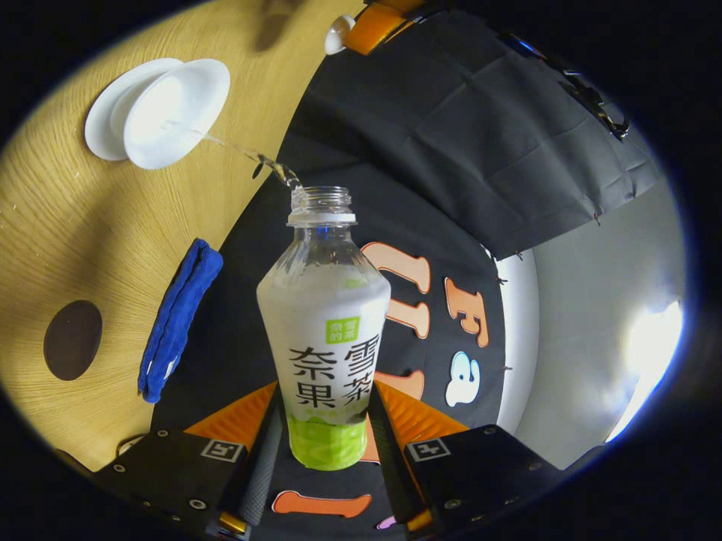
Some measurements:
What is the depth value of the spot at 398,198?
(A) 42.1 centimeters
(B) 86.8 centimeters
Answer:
(B) 86.8 centimeters
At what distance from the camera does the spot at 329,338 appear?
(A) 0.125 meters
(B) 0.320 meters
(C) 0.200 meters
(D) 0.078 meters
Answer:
(D) 0.078 meters
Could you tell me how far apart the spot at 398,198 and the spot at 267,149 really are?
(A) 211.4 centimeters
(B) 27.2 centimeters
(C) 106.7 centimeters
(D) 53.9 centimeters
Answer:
(D) 53.9 centimeters
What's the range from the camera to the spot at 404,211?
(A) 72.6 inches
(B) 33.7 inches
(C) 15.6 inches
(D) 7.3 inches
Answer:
(B) 33.7 inches
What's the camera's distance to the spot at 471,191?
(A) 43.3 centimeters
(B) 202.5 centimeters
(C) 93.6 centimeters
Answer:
(C) 93.6 centimeters
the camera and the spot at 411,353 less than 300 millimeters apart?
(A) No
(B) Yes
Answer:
(A) No
